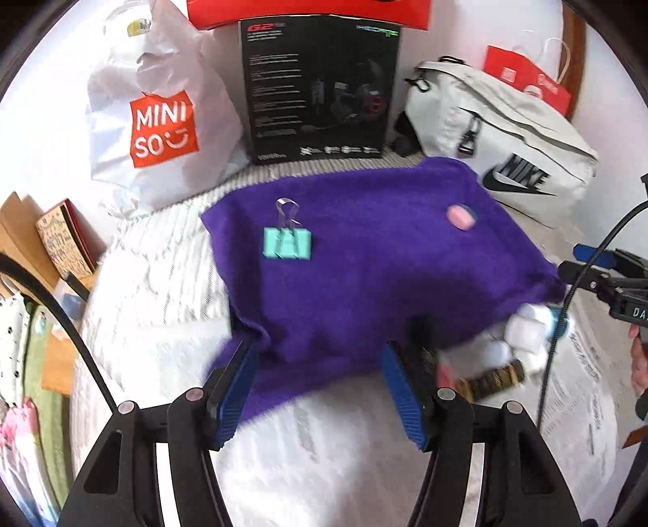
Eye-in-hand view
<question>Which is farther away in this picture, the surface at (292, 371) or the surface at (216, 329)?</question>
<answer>surface at (216, 329)</answer>
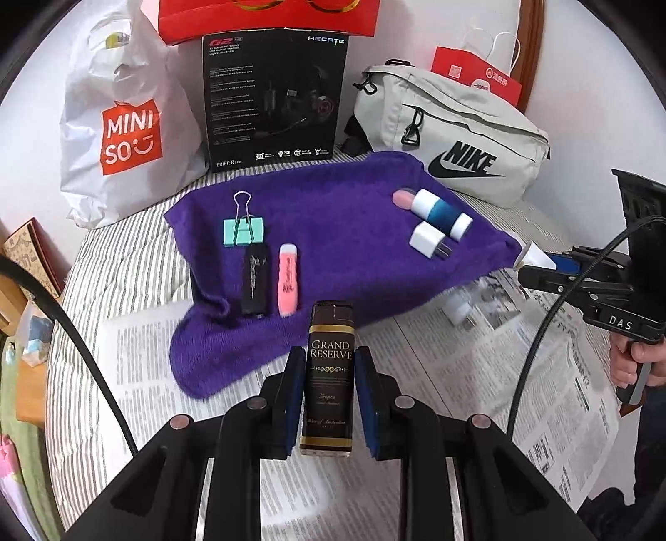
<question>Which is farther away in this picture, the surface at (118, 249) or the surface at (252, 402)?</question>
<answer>surface at (118, 249)</answer>
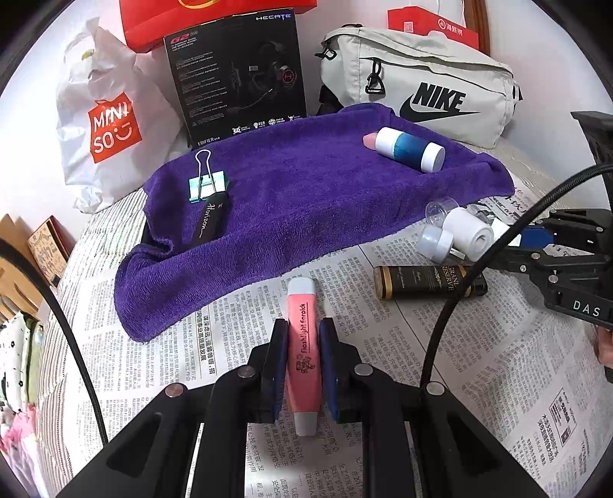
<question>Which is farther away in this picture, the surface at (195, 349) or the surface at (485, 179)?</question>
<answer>surface at (485, 179)</answer>
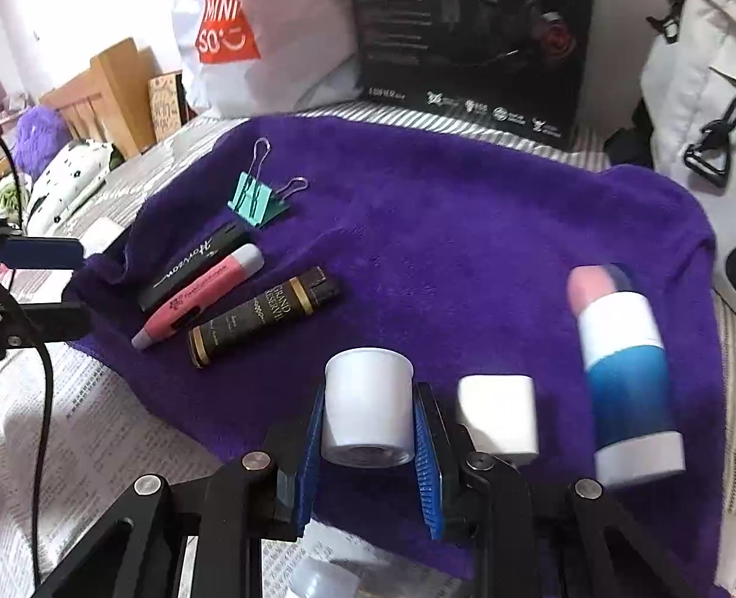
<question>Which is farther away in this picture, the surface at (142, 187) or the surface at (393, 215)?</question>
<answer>surface at (142, 187)</answer>
